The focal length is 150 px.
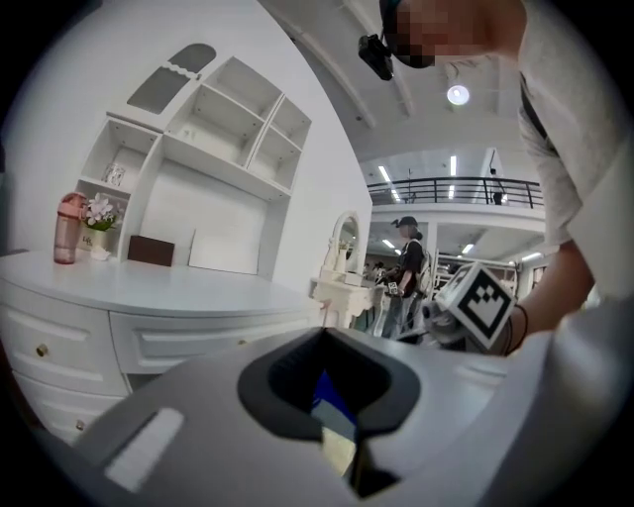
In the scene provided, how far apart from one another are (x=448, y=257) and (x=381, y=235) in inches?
113.59

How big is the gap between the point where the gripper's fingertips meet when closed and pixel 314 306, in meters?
0.453

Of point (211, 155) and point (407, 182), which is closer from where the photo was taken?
point (211, 155)

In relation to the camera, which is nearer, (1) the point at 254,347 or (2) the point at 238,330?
(1) the point at 254,347

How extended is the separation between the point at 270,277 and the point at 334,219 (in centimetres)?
100.3

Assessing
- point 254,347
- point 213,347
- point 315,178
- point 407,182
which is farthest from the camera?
point 407,182

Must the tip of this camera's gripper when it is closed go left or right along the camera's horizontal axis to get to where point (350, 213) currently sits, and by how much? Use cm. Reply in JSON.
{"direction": "right", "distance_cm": 35.7}

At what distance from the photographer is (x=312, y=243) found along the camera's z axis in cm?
135.7

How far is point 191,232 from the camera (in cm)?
64.6

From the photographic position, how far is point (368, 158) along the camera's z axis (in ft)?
15.704

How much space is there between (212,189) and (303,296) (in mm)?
777

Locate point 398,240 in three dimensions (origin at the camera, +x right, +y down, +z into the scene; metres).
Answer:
(3.183, -0.557, 5.609)

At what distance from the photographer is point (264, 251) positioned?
2.997 feet

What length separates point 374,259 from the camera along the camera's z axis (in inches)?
239.25

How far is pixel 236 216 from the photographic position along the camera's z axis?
83.0cm

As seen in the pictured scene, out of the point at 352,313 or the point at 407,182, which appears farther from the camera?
the point at 407,182

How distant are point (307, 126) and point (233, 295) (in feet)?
3.872

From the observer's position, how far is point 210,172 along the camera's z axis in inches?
25.23

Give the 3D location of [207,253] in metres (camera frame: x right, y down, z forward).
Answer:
(-0.621, -0.005, 0.709)

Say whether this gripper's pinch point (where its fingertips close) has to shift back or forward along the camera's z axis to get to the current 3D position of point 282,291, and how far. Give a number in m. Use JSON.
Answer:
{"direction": "forward", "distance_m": 0.533}

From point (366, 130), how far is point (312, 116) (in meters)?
4.516

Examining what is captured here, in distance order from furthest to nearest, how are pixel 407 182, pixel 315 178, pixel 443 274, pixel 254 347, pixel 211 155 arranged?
pixel 407 182, pixel 443 274, pixel 315 178, pixel 211 155, pixel 254 347

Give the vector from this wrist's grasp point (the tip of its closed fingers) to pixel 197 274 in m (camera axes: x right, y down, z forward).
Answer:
(-0.536, 0.037, 0.424)

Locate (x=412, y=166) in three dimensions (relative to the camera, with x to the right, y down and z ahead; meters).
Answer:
(3.372, -3.182, 4.466)

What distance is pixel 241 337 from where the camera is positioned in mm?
333

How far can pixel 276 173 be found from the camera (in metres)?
0.984

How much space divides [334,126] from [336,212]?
3.456 ft
